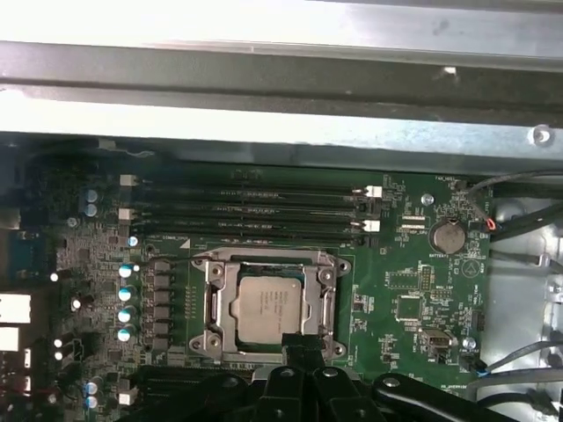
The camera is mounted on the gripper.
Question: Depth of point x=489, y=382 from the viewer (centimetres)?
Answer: About 20.7 centimetres.

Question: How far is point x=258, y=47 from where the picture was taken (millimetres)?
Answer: About 247 millimetres.

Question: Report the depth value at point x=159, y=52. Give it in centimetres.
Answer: About 7.3 centimetres.

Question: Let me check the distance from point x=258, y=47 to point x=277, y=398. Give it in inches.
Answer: About 9.0 inches.

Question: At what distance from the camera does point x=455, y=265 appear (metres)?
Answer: About 0.233 metres.

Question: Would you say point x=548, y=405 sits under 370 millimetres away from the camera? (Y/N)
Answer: Y.

